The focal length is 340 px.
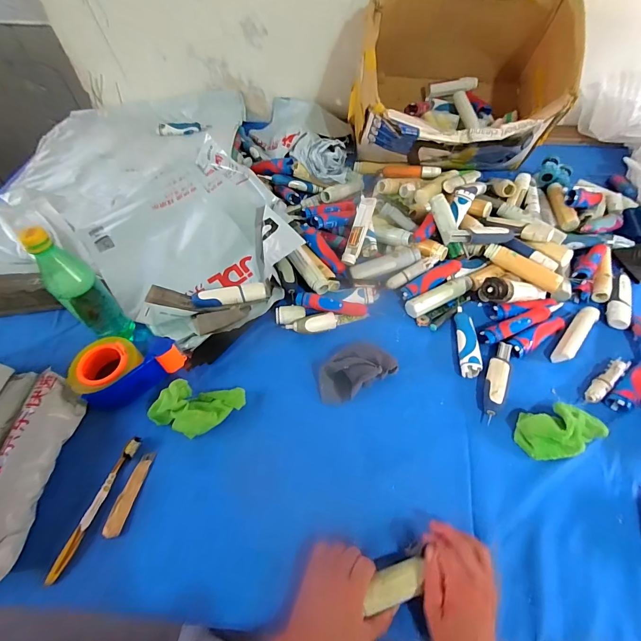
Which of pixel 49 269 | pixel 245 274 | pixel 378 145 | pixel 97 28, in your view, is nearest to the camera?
pixel 49 269

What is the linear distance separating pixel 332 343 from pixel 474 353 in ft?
0.79

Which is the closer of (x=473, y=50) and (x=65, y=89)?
(x=473, y=50)

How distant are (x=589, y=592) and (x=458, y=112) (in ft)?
3.25

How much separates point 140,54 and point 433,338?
1092 millimetres

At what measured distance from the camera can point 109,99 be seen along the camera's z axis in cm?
104.3

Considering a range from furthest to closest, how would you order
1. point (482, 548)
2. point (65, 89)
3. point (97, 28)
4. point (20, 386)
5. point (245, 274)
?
point (65, 89), point (97, 28), point (245, 274), point (20, 386), point (482, 548)

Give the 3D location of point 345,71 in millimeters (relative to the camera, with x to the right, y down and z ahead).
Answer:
(70, -703, 969)

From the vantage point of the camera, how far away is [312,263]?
66.4 cm

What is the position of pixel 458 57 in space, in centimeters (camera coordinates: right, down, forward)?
(35.9, -68.2, 88.9)

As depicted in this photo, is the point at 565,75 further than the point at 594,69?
No

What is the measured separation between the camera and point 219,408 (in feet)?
1.76

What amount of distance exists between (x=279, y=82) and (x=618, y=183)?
94.2cm

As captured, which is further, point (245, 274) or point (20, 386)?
point (245, 274)

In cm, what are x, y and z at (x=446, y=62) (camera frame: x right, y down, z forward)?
(32.9, -67.5, 89.9)

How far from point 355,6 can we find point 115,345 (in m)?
0.96

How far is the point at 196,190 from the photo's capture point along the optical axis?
796mm

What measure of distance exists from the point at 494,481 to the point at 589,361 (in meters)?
0.28

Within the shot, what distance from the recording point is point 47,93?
1305 mm

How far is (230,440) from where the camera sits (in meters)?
0.53

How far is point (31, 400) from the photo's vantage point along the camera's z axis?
0.51 m

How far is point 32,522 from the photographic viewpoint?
0.46 meters

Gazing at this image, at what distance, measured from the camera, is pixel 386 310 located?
65.4 cm
